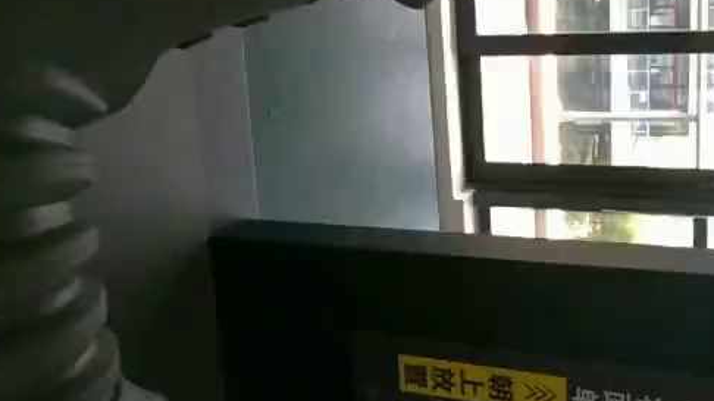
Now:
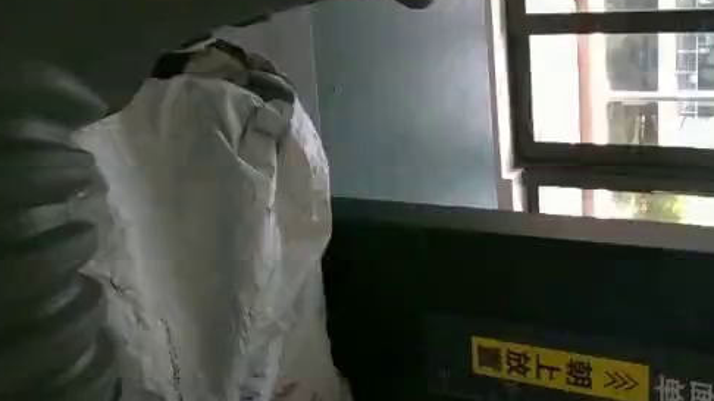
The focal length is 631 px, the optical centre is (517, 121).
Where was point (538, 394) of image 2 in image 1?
out of view
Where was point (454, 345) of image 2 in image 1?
[382, 364]
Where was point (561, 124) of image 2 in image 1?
[514, 144]
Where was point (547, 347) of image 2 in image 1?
[471, 363]
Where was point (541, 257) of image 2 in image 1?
[464, 276]
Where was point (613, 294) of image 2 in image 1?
[532, 310]
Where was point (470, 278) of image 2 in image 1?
[398, 297]
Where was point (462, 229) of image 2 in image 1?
[389, 250]
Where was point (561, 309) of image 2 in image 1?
[484, 325]
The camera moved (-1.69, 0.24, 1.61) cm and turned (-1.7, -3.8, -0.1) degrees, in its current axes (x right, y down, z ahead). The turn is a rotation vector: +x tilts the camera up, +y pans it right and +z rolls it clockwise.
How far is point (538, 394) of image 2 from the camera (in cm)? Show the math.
Same point in image 1: out of view, so can't triangulate
Depth by eye ~ 30.8 cm
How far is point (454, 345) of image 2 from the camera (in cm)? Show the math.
Same point in image 1: (382, 364)
Lens distortion: small
Corrected for the turn = (382, 364) rotated by (1.7, 3.8, 0.1) degrees = (426, 340)
Disparity in x = 426 - 454 = -28 px
Pixels from centre = 426 - 517 = -91 px
Depth = (focal length * move right - pixels from centre * move ahead) / disparity = (631 * (-1.69) - (-91) * 1.61) / (-28) = (-1066.39 - (-146.51)) / (-28) = -919.88 / (-28) = 32.9 cm
